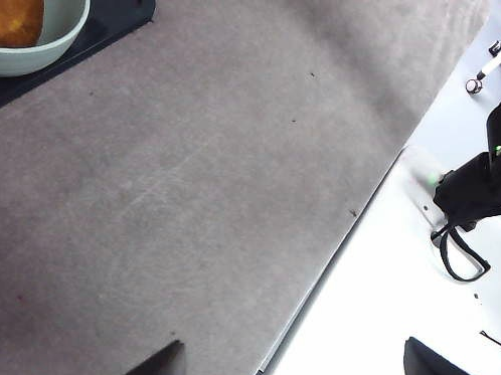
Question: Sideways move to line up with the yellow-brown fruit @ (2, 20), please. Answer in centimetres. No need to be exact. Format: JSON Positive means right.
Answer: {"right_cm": -19}

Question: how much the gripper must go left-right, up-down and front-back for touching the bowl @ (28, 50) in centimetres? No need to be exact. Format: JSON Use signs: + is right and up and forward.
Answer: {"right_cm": -17, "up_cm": 8, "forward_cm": 21}

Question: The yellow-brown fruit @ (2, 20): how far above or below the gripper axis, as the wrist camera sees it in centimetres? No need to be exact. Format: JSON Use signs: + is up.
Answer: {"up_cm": 10}

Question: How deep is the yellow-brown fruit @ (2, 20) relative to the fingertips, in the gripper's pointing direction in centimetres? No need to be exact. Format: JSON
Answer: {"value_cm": 22}

